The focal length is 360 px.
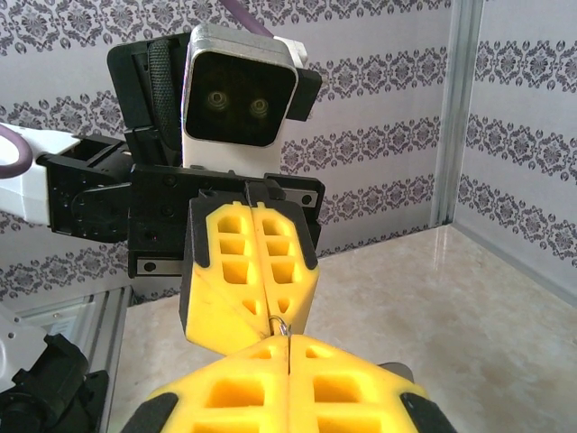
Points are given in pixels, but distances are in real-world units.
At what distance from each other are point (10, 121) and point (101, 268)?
294mm

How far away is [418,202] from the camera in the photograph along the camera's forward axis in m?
0.849

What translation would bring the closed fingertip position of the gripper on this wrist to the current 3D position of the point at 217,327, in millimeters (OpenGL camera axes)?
(-26, -3, -33)

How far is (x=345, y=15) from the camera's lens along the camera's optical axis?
0.618m

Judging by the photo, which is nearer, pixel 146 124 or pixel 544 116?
pixel 146 124

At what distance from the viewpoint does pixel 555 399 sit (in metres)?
0.430

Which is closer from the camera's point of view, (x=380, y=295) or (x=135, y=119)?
(x=135, y=119)

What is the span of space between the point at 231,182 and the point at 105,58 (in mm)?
505

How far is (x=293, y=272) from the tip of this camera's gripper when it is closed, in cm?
5.1

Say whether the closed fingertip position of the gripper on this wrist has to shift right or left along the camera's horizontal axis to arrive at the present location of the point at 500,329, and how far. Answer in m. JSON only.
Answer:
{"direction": "right", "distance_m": 0.320}

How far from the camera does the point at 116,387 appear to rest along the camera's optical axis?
0.508 m

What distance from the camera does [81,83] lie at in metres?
0.548

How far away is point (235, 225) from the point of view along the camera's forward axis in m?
0.151

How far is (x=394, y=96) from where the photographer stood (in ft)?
2.334

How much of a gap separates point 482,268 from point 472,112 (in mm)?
321

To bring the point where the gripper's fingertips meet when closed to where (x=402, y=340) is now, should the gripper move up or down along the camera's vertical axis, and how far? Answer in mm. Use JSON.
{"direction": "down", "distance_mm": 147}

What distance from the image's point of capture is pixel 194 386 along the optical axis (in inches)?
2.61

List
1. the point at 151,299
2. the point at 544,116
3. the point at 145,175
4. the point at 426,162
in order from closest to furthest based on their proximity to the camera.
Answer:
the point at 145,175
the point at 544,116
the point at 151,299
the point at 426,162

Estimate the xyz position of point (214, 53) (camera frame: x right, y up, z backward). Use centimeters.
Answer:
(-2.8, 6.1, -13.0)

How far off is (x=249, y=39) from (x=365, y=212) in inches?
27.71

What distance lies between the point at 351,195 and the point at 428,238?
192mm

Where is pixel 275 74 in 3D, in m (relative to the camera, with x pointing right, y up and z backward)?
(-0.005, 0.058, -0.142)

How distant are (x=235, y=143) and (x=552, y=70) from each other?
24.55 inches

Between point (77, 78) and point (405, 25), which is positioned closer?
point (77, 78)

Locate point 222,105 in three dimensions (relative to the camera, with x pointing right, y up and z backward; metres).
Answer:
(-0.028, 0.048, -0.150)

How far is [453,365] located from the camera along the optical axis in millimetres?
486

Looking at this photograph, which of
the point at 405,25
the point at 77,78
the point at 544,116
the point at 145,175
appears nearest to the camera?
the point at 145,175
